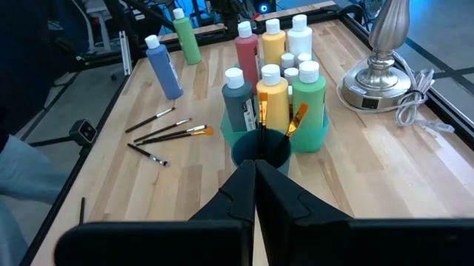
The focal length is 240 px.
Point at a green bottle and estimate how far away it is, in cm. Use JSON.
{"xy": [309, 83], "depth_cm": 34.9}
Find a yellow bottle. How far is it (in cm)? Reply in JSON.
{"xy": [274, 37], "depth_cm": 48.8}
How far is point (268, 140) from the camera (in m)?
0.346
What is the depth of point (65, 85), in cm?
283.4
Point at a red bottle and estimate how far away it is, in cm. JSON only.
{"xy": [247, 39], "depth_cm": 50.0}
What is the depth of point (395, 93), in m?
0.454
